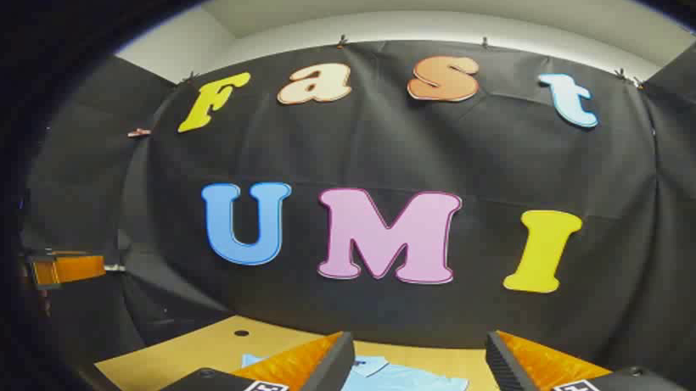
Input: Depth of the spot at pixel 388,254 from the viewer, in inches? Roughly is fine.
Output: It's about 29 in away.
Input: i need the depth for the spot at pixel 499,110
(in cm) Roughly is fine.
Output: Somewhere near 67 cm.
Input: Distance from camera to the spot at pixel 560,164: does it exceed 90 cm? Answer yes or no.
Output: no
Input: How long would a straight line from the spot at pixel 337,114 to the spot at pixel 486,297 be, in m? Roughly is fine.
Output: Straight line: 0.78 m.
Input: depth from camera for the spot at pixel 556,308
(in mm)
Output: I'd say 575 mm.
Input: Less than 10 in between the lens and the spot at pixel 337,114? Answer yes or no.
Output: no
